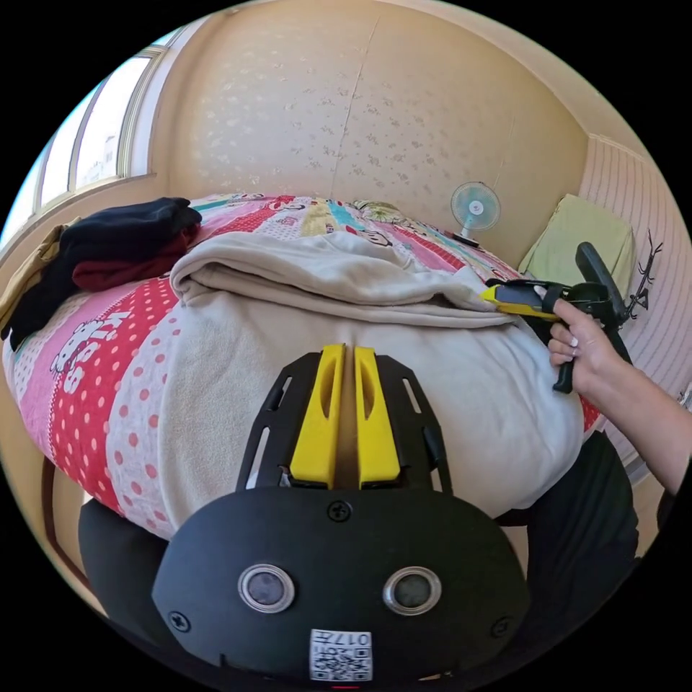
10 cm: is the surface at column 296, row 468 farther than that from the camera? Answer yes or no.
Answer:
No
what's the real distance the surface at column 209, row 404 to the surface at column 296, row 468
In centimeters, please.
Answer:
About 9.1 cm
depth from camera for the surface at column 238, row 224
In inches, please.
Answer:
About 18.8 in
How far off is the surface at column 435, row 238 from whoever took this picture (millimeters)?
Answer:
About 1064 mm
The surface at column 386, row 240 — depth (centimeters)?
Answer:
About 63.0 cm
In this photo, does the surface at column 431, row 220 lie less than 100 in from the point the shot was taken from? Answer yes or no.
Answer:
Yes
